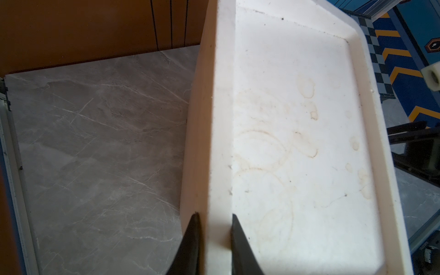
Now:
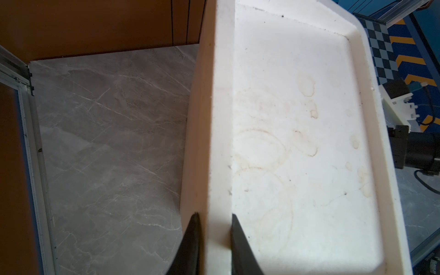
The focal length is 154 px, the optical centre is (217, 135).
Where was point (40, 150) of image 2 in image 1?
[21, 168]
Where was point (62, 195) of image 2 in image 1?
[46, 214]
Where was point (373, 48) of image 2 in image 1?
hidden
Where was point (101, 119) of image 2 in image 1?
[85, 131]
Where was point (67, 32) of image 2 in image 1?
[43, 42]
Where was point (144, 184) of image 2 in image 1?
[133, 196]
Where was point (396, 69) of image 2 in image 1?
[383, 63]
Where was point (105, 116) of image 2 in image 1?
[89, 127]
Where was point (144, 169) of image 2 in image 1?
[133, 180]
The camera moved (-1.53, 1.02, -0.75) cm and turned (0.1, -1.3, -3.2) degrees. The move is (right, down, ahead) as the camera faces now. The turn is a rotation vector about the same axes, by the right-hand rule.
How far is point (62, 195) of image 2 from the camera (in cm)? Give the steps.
In image 1: (46, 214)
Lens distortion: small, but non-square pixels can throw off triangulation
Depth by eye ≈ 29.1 cm
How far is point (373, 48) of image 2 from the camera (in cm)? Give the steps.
In image 1: hidden, so can't triangulate
Depth by eye ≈ 55.4 cm
